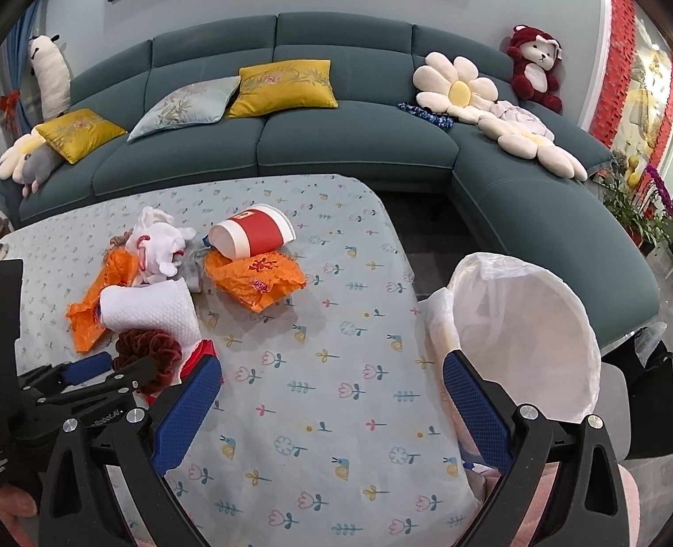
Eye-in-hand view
[request] Distance of the teal corner sofa near (355, 137) from the lens in meters?
[reply] 0.82
[request] Compare the spot at pixel (243, 328) with the white liner near (523, 336): which one is closer to the camera?
[reply] spot at pixel (243, 328)
[request] Please tell me the depth of the spot at pixel (205, 338) as seen from the camera. I need it in meters.
[reply] 0.26
[request] I'm trying to tell which is farther from the camera, the spot at pixel (399, 224) or the spot at pixel (495, 285).
[reply] spot at pixel (399, 224)
[request] I need to know: is the spot at pixel (359, 172) nearer the camera than the spot at pixel (297, 436) is? (yes/no)
[reply] no
[request] How far is it from the teal corner sofa near (355, 137) over to the spot at pixel (383, 314) in meters?
[reply] 0.71
